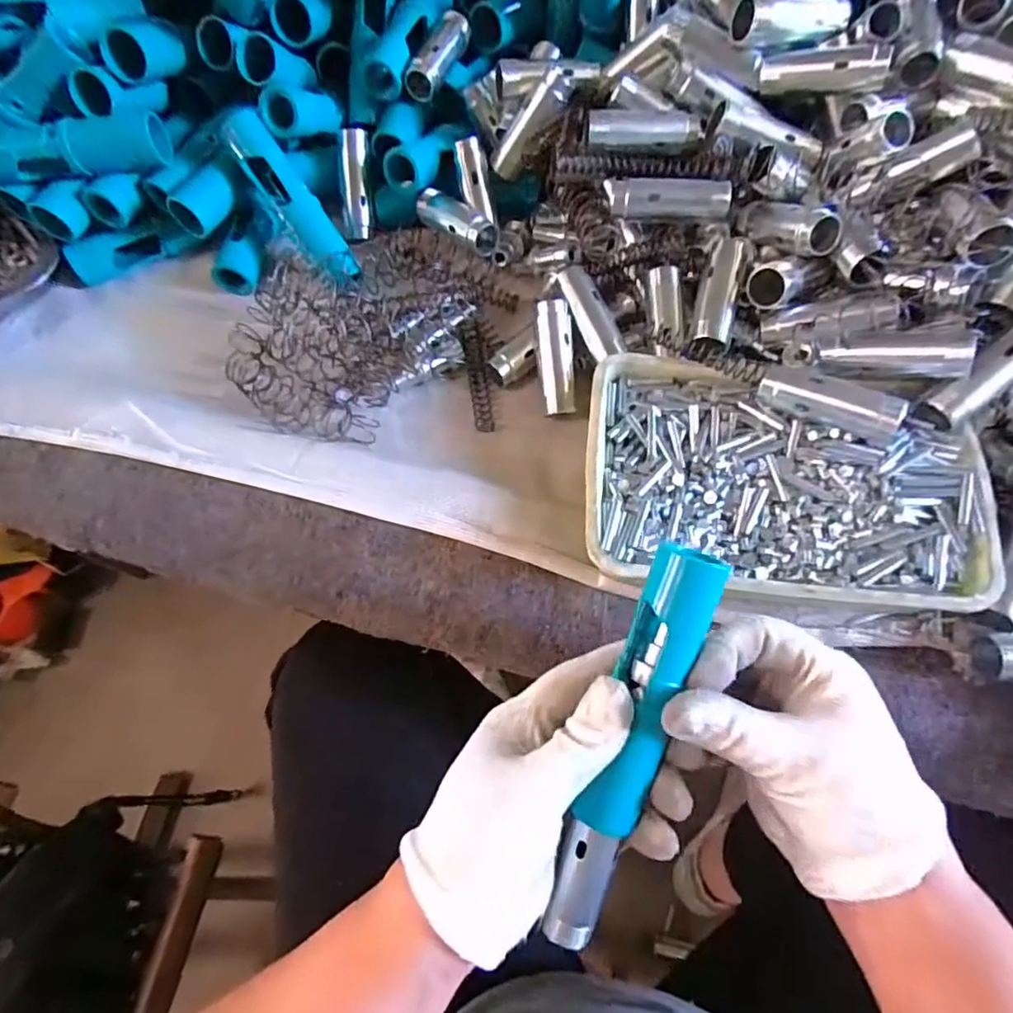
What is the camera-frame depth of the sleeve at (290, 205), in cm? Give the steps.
Edge pixels: (228, 115), (346, 280)
True span parallel to the image plane ≈ 13.3 cm
Apparent span = √((346 − 228)² + (280 − 115)²) = 203 px
Focal length ≈ 590 px
Distance from the camera = focal length × true span / apparent span = 590 × 13.3 / 203 = 38.7 cm
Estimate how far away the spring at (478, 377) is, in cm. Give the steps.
Edge pixels: (471, 321), (486, 432)
True span parallel to the image plane ≈ 7.3 cm
Apparent span = √((486 − 471)² + (432 − 321)²) = 112 px
Distance from the camera = focal length × true span / apparent span = 590 × 7.3 / 112 = 38.5 cm
